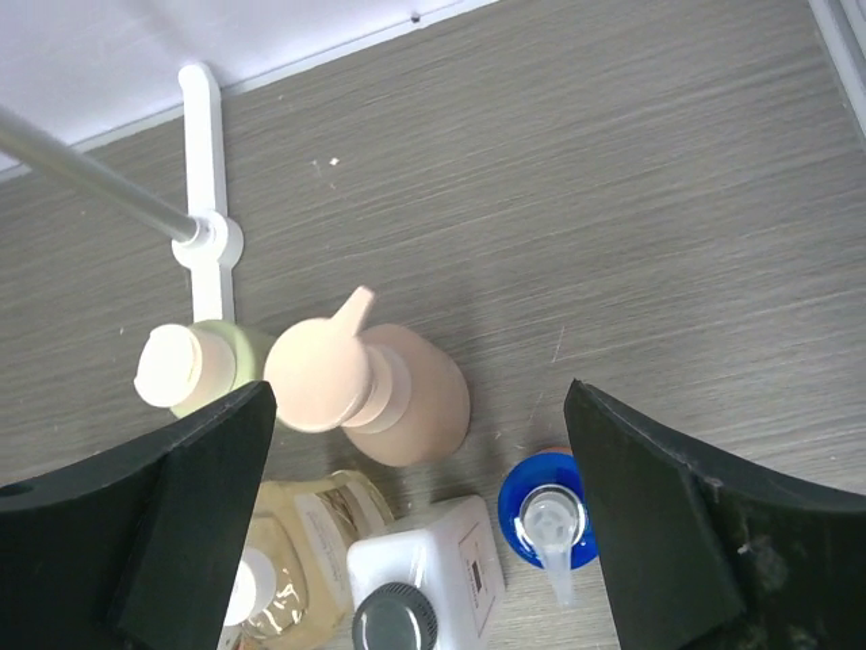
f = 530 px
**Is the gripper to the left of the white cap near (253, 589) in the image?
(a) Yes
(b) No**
(b) No

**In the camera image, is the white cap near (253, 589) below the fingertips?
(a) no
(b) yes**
(b) yes

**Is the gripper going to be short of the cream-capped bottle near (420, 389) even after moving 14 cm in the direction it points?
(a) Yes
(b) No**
(b) No

